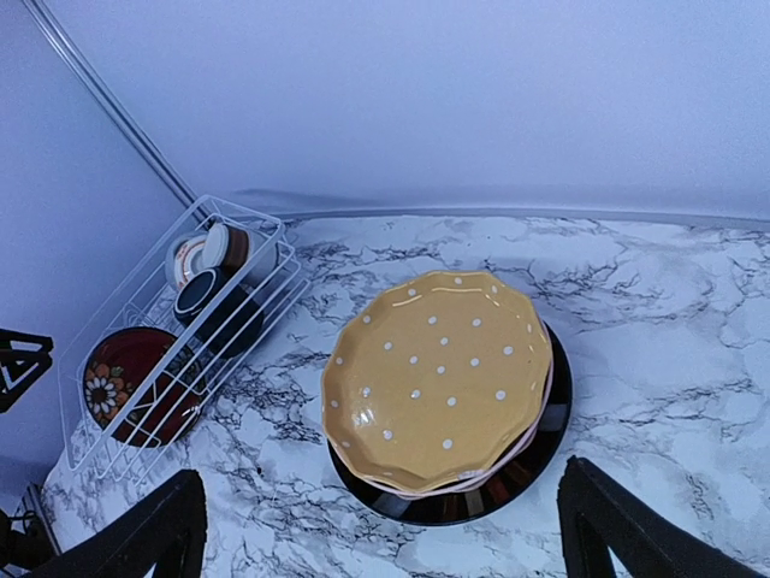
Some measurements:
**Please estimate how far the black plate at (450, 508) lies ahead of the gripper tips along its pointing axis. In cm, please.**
That'd be 11.3 cm.

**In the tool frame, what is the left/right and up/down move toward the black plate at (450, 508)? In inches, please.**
Move the gripper 2.1 in right and 7.3 in down.

